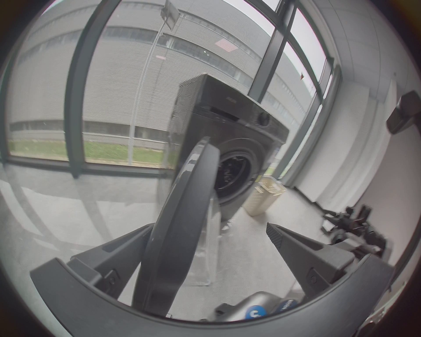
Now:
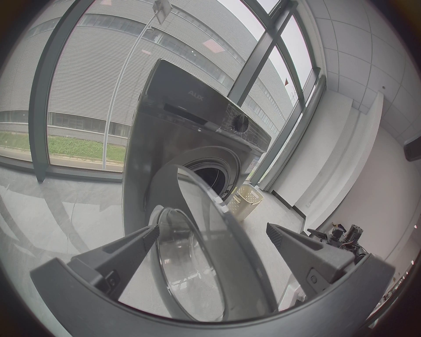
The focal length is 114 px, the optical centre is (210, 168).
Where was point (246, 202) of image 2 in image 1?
[268, 193]
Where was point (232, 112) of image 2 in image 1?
[257, 110]
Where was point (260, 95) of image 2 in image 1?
[278, 89]
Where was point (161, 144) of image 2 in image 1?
[206, 136]
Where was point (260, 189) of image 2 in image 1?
[282, 184]
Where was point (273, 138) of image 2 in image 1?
[294, 132]
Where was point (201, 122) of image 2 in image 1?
[235, 119]
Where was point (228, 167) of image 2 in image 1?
[254, 156]
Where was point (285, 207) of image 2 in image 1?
[306, 203]
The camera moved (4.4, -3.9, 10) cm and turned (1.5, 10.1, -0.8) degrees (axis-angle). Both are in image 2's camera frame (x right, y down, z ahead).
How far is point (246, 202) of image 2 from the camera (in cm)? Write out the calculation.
In image 1: (268, 193)
Lens distortion: too large to triangulate
Depth ≈ 87.9 cm
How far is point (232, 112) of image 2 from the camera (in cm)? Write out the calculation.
In image 1: (257, 110)
Lens distortion: too large to triangulate
Depth ≈ 32.3 cm
